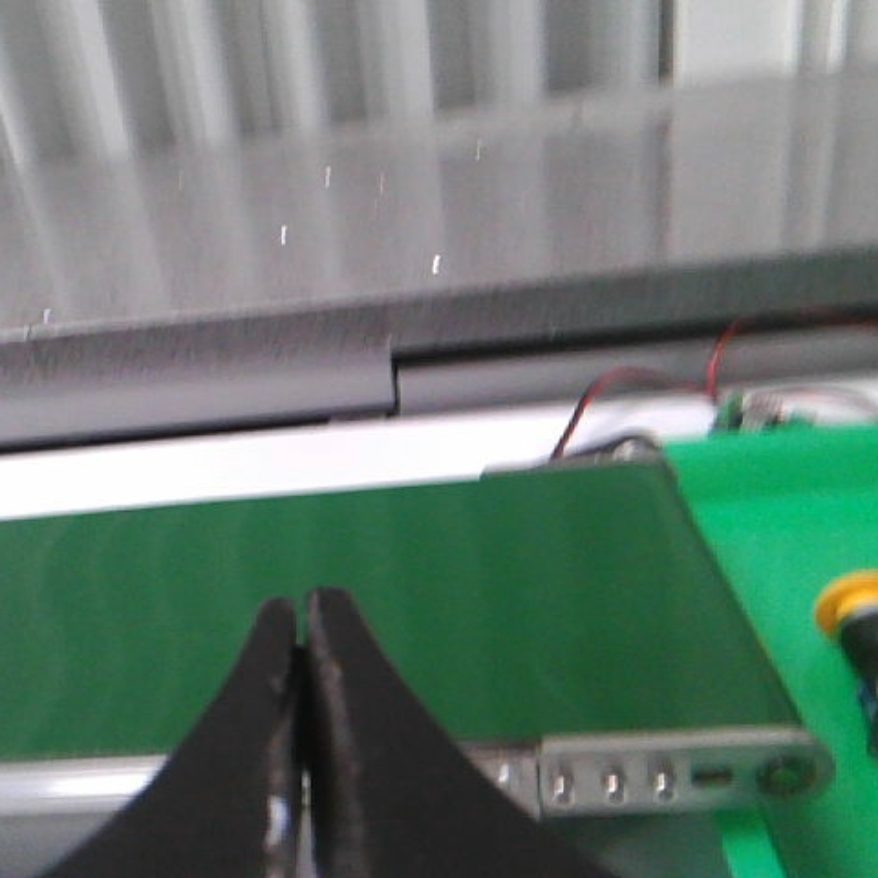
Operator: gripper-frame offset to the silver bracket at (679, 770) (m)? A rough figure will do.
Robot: 0.10 m right, 0.11 m down and 0.10 m forward
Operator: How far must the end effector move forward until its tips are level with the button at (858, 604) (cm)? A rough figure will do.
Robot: about 18 cm
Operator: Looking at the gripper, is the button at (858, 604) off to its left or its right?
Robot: right
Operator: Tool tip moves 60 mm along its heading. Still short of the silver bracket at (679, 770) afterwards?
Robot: yes
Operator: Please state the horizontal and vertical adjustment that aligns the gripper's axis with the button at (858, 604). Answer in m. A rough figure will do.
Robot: 0.20 m right and 0.10 m down
